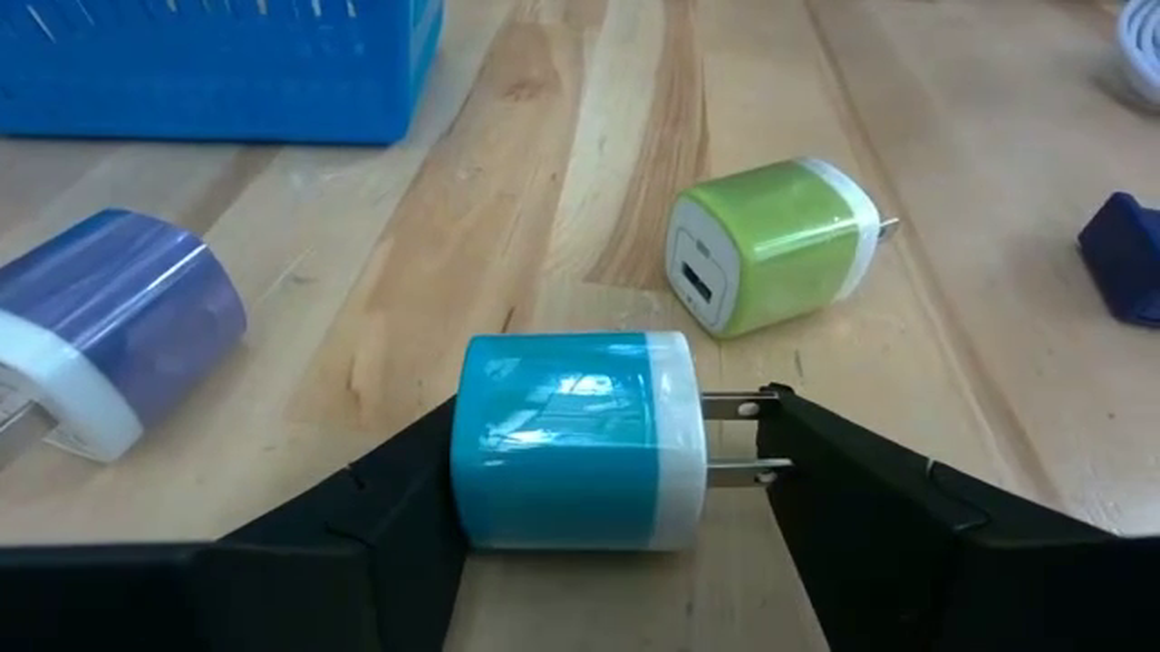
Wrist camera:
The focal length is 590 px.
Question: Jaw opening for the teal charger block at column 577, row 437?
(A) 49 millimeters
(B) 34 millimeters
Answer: B

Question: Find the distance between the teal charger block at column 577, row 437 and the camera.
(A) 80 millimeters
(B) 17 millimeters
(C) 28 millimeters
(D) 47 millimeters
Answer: A

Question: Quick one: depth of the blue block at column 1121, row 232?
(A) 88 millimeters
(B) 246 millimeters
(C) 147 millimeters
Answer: C

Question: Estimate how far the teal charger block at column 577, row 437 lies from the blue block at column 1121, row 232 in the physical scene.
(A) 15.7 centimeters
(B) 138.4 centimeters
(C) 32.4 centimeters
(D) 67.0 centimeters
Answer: A

